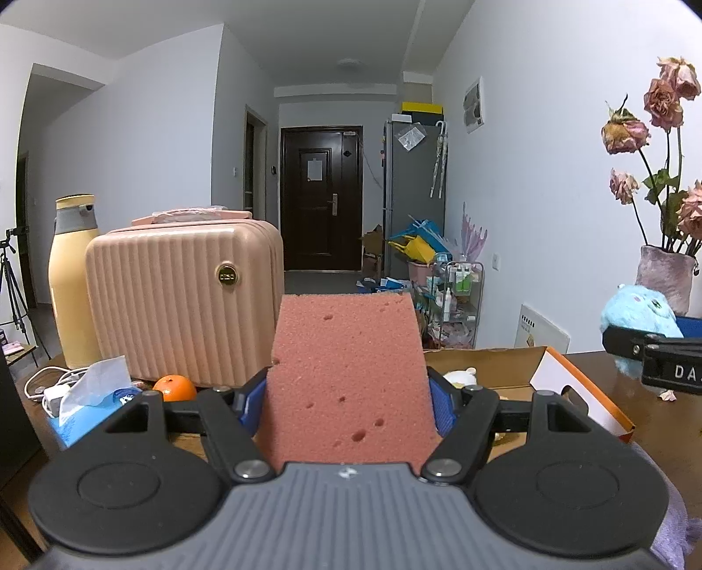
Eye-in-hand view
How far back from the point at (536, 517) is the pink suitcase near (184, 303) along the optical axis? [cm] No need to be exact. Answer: 35 centimeters.
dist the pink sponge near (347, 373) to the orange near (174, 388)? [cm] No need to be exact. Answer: 33 centimeters.
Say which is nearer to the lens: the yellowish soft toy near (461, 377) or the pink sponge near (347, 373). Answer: The pink sponge.
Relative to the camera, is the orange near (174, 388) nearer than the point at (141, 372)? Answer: Yep.
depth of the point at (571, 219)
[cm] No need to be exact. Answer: 101 centimeters.
